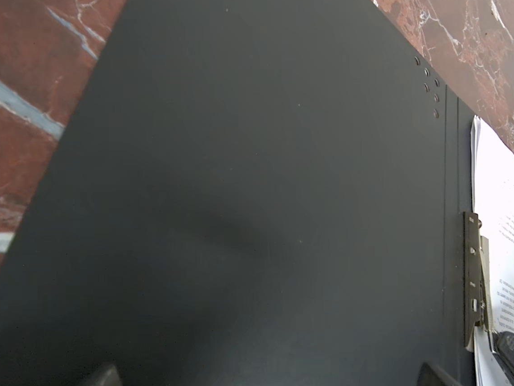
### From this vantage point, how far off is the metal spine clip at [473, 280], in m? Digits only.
0.225

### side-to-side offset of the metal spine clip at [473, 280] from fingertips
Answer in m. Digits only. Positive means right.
0.156

